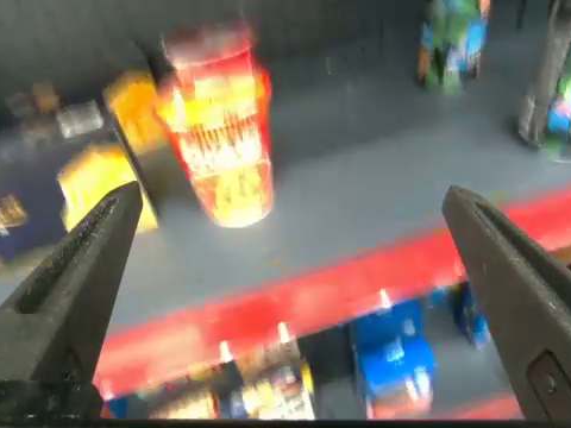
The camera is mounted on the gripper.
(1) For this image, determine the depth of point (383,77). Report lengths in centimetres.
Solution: Approx. 51.4 cm
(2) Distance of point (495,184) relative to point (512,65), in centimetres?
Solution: Approx. 24.1 cm
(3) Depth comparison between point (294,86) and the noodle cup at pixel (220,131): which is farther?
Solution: Point (294,86)
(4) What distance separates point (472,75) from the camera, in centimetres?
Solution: Approx. 45.7 cm
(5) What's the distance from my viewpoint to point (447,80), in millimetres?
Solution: Approx. 453 mm
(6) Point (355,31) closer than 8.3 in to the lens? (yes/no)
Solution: No
